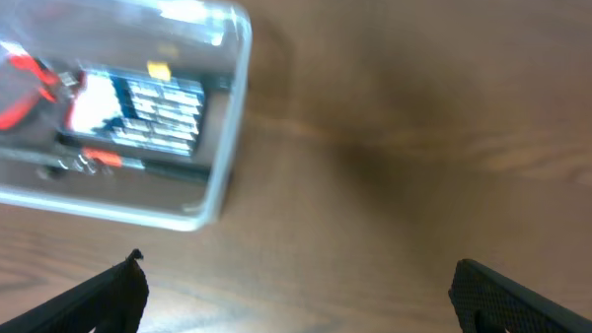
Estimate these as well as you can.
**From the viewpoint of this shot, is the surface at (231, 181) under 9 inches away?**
No.

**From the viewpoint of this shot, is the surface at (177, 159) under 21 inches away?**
Yes.

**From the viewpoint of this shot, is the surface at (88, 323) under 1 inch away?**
No.

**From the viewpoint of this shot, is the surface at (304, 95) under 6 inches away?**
No.

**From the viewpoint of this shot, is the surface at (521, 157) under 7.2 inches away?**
No.

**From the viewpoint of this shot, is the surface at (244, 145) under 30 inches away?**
Yes.

